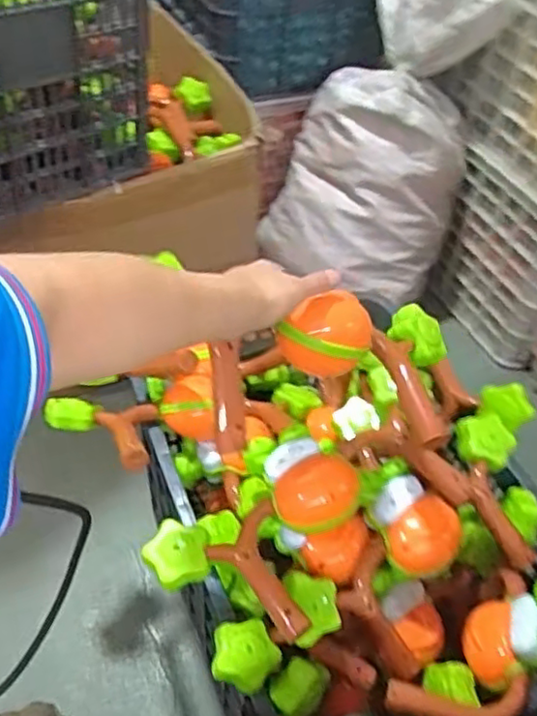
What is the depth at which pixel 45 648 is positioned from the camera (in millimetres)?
1017

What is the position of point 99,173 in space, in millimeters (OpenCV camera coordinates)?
(-264, -283, 1018)

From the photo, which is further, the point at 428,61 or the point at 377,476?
the point at 428,61

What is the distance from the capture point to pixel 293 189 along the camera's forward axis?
1459mm

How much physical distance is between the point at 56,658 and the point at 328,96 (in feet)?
3.840

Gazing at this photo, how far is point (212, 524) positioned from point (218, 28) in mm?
1096

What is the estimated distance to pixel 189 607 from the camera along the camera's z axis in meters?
1.049

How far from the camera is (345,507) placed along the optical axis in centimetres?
66.3

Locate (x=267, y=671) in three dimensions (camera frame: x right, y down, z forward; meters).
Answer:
(-0.002, 0.313, 0.635)

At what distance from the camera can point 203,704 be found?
3.136ft

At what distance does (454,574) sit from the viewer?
80.9cm

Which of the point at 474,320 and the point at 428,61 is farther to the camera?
the point at 474,320

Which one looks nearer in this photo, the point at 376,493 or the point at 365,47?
the point at 376,493

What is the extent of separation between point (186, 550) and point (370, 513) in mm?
207

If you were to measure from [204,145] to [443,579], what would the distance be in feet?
3.032

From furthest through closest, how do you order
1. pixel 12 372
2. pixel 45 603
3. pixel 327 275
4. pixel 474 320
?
pixel 474 320 → pixel 45 603 → pixel 327 275 → pixel 12 372

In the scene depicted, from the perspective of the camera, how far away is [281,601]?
60.8cm

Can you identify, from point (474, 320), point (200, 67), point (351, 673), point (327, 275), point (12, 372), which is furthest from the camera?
point (474, 320)

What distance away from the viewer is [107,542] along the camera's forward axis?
1103 mm

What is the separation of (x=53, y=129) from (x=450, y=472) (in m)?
0.694

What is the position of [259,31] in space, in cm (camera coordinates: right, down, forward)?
(-2.1, -67.6, 139.9)

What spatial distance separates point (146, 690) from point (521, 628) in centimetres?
59.5

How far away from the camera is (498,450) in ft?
2.582
